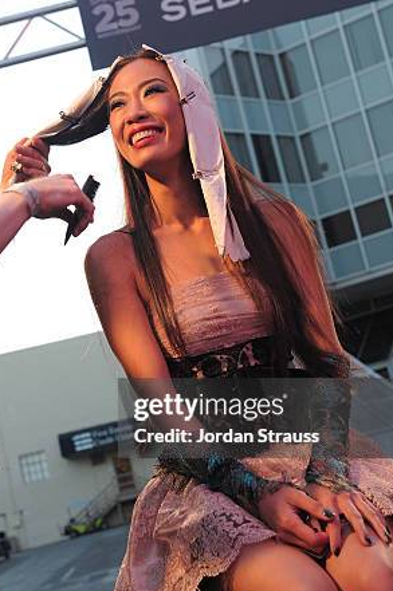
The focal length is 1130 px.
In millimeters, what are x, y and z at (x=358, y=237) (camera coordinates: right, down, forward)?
(3903, -1388, 27257)

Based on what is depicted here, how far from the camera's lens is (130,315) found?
90.0 inches

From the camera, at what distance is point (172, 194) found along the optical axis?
2475 millimetres

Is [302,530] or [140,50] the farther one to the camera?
[140,50]

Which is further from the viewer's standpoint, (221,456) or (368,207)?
(368,207)

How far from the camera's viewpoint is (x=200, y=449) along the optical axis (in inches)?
84.3

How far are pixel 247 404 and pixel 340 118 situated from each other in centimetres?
2604

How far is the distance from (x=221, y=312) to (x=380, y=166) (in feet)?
82.9

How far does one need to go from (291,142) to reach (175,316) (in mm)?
26175

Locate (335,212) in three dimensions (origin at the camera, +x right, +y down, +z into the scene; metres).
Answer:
(3.40, -2.03, 27.60)

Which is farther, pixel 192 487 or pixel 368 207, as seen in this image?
pixel 368 207

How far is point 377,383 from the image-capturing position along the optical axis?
125 inches

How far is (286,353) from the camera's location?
7.54 ft

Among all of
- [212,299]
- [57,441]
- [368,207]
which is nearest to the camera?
[212,299]

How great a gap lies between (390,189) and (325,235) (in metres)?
1.93

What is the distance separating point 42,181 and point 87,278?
0.52 m

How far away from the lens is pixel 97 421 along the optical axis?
38.6m

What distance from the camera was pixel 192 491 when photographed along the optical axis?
211 cm

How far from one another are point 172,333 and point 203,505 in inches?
15.8

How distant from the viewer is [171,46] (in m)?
8.05

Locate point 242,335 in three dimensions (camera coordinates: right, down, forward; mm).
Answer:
(93, 82, 2311)

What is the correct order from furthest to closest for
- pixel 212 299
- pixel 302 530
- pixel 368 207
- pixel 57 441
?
pixel 57 441
pixel 368 207
pixel 212 299
pixel 302 530

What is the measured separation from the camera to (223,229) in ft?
7.59
